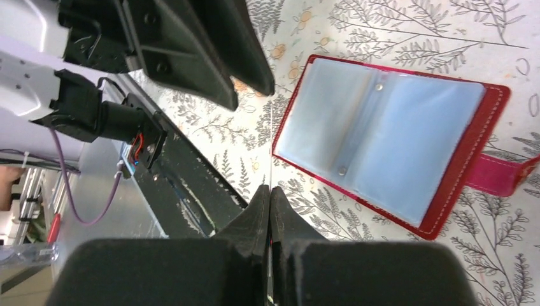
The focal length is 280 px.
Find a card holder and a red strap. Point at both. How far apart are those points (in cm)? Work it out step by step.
Card holder: at (376, 127), depth ~ 20.7 cm
Red strap: at (497, 175), depth ~ 15.8 cm
Gap in the image plane ~ 6.2 cm
Depth gap = 20.7 - 15.8 = 4.9 cm
Distance = sqrt(gap in the image plane**2 + depth gap**2) = sqrt(6.2**2 + 4.9**2) = 7.9 cm
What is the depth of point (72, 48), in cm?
25.7
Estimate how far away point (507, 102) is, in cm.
16.3
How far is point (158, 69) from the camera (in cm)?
18.2
